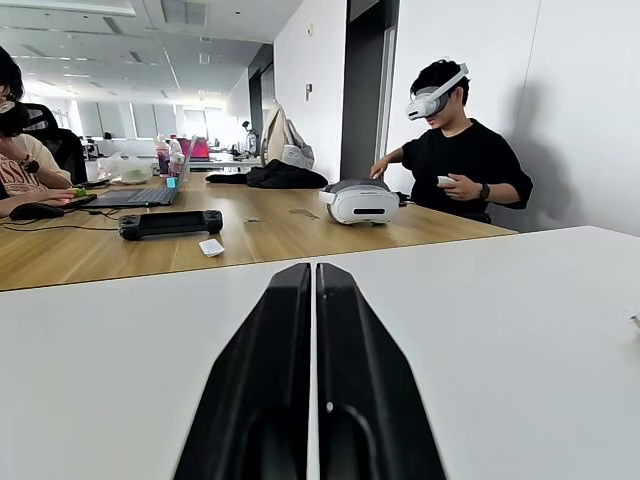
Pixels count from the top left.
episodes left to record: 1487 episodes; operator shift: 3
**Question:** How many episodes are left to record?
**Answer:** There are 1487 episodes left to record.

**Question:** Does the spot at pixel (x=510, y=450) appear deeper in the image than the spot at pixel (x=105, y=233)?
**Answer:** no

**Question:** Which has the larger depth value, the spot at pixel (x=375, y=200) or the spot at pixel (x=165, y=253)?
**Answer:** spot at pixel (x=375, y=200)

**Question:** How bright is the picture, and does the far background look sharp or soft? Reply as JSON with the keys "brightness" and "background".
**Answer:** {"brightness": "bright", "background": "soft"}

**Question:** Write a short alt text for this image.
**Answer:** A gripper's view across a white tabletop toward a person in a white headset standing or sitting by a wooden office desk.

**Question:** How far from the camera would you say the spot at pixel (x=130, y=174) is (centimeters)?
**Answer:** 127.2

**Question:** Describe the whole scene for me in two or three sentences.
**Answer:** This is a bright, open office with white walls, where two people are at a wooden desk beyond a white tabletop. The person on the right wears a white headset and a black top, while the person on the left is partly cut off near a laptop and a mouse. Two black gripper fingers point forward from the bottom of the view.

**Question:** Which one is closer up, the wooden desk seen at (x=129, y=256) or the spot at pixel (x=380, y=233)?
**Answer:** wooden desk seen at (x=129, y=256)

